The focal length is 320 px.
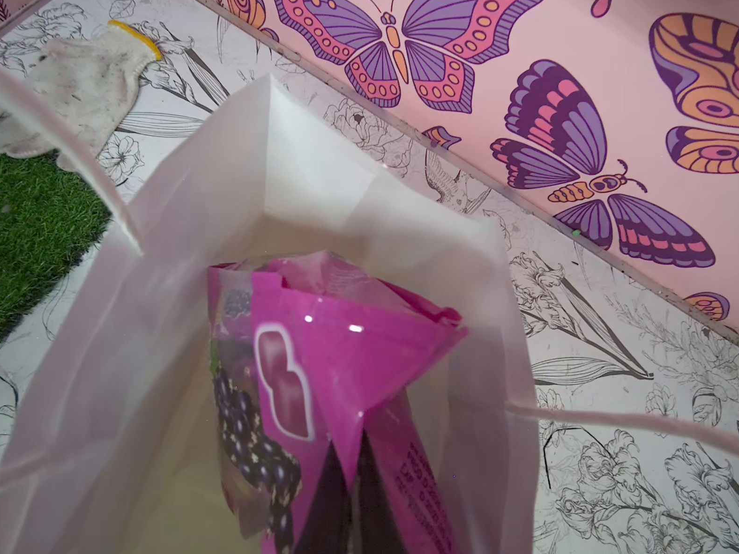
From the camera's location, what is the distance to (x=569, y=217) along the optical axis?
0.52 metres

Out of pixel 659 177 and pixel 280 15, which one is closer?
pixel 659 177

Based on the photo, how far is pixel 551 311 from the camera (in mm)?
459

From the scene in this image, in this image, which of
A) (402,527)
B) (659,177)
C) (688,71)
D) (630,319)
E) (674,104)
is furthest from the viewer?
(630,319)

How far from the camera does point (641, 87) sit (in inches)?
13.61

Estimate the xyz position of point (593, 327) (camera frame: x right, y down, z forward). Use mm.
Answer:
(313, 66, 471)

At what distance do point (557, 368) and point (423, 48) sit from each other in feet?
1.39

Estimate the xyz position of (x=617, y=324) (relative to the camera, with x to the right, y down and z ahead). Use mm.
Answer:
(354, 63, 483)

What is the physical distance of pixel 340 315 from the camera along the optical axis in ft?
0.25

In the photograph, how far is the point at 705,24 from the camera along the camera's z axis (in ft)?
0.96

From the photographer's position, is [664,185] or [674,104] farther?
[664,185]

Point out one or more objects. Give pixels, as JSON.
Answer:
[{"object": "magenta grape packet", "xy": [344, 366]}]

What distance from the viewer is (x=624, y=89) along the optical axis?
0.35 meters

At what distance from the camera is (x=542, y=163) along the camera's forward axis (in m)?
0.46

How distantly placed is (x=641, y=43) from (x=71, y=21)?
0.66 metres

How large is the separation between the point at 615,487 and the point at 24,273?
2.309 ft

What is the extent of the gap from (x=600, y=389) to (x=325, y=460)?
0.49 metres

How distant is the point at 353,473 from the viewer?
0.08 meters
